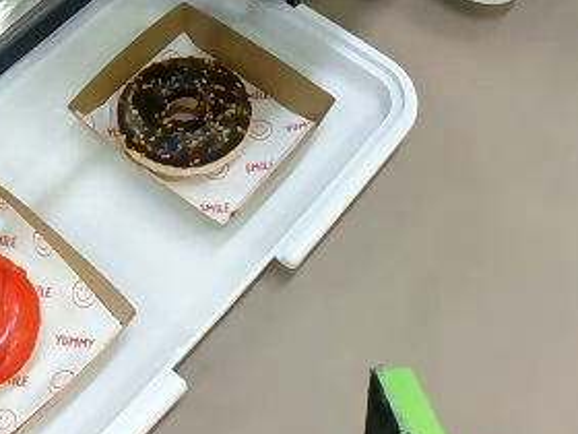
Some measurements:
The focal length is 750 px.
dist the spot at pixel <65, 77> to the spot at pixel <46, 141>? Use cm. around 5.7 centimetres
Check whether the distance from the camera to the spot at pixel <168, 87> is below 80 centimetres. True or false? true
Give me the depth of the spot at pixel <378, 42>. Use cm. around 59.2 centimetres
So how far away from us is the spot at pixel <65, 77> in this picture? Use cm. around 52.9 centimetres
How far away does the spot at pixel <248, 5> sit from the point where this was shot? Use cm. around 56.7 centimetres
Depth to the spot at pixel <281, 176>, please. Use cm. around 51.7 centimetres
